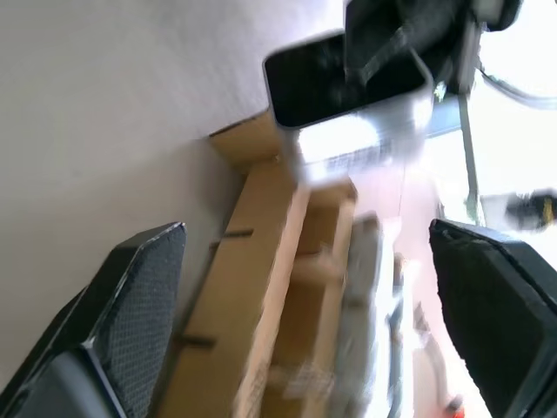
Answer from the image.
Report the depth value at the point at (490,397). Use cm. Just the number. 6.8
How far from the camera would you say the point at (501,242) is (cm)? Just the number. 7.2
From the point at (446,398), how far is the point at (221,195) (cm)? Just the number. 40.8
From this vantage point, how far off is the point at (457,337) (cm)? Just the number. 8.0
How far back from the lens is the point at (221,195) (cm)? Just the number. 17.0
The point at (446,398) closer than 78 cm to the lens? yes
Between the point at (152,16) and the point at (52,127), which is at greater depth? point at (152,16)
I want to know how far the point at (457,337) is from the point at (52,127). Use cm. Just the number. 13.3
